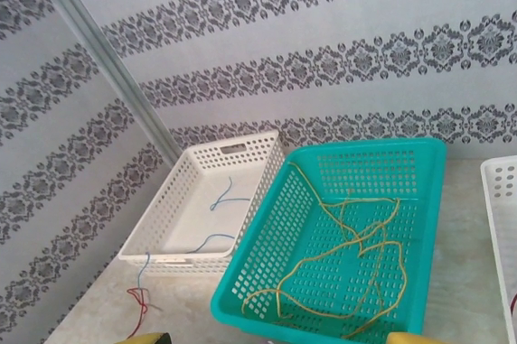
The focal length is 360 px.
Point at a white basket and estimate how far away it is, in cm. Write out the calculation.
Pixel: (178, 220)
Endpoints: (164, 274), (243, 136)
Apparent span = √((243 - 164)² + (274 - 136)²) = 159 px
Physical span ≈ 34.6 cm
Distance from the camera = focal length × physical span / apparent span = 360 × 34.6 / 159 = 78.3 cm
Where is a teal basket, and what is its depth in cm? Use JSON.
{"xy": [290, 229], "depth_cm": 61.0}
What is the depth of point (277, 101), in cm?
71.6
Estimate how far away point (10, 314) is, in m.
0.70
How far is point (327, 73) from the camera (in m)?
0.62
